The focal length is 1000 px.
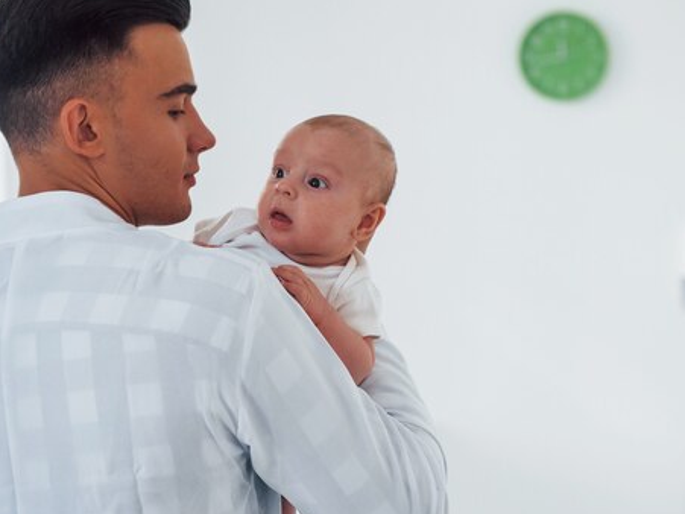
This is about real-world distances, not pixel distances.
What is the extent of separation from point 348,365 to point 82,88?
0.38 meters

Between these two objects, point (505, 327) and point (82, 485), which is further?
point (505, 327)

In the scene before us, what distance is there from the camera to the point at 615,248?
3.18 metres

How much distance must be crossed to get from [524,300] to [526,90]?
2.19ft

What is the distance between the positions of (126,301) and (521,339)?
2.55 meters

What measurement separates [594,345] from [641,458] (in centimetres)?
38

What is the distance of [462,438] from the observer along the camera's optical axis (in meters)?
3.26

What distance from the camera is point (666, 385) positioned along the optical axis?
317cm

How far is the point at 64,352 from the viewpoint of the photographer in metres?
0.80

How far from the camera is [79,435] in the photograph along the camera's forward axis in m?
0.80

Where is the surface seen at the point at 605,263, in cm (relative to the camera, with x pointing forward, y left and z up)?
(319, -83, -2)

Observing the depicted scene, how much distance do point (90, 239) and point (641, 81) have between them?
8.71ft

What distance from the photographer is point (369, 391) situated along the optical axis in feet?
3.27

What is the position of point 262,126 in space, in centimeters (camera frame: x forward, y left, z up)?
(330, 27, 43)

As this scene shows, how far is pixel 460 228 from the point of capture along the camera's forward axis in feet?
10.6

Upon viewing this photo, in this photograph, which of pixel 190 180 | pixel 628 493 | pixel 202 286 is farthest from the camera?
pixel 628 493

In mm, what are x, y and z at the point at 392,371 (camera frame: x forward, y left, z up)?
(1021, -51, -117)

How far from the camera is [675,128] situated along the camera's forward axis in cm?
316

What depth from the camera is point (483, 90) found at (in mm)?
3221

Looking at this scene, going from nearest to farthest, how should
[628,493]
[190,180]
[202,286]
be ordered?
[202,286], [190,180], [628,493]

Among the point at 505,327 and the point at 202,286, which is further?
the point at 505,327

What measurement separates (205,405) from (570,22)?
2652 millimetres

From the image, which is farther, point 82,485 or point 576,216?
point 576,216
